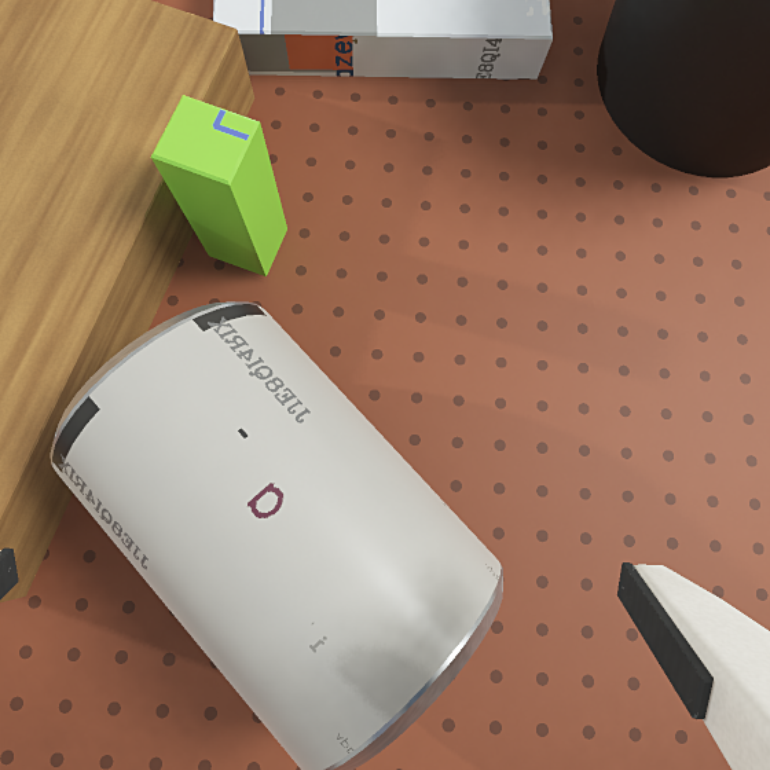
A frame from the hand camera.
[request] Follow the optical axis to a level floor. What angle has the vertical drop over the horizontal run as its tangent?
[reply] 77 degrees.
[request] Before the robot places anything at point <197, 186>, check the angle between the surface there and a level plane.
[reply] 90 degrees.
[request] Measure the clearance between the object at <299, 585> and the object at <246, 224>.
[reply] 27 millimeters.
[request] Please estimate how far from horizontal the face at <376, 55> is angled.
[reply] 90 degrees.
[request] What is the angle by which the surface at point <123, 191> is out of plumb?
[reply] 90 degrees.
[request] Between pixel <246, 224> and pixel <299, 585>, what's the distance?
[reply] 111 millimeters.
